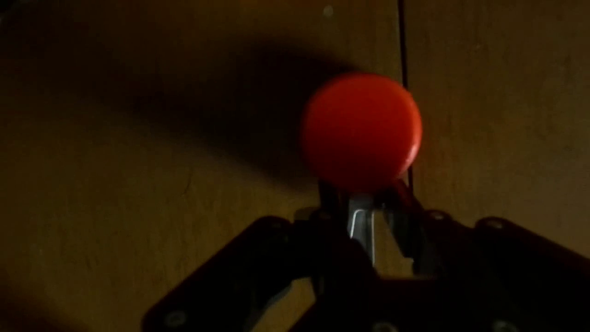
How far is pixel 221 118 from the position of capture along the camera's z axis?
0.20 metres

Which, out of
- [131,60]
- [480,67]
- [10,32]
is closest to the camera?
[480,67]

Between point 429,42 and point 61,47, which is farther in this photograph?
point 61,47

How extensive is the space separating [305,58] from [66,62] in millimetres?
164

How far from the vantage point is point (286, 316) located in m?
0.20

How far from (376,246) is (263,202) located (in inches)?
2.64

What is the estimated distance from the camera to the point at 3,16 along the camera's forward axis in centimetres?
23.7

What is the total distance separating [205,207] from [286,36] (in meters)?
0.11

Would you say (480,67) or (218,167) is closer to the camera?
(480,67)

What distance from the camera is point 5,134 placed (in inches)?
9.65

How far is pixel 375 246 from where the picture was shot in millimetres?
181

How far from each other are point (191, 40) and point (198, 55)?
0.01 meters

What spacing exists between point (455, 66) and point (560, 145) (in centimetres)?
5.9

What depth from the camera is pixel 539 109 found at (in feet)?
0.51

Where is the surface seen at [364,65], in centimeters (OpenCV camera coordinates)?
(3.4, -5.3, 17.4)

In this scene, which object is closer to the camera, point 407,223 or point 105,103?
point 407,223

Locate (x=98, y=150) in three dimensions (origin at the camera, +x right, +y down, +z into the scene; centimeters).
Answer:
(-13.2, -1.2, 22.4)

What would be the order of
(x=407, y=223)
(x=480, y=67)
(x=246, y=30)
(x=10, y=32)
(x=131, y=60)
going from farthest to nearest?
(x=10, y=32), (x=131, y=60), (x=246, y=30), (x=480, y=67), (x=407, y=223)

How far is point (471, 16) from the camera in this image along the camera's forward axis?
0.522ft

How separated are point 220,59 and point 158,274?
14.1 centimetres

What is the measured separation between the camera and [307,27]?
7.09 inches

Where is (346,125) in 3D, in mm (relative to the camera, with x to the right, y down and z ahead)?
(20, -17, 139)

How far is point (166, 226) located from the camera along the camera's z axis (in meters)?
0.21
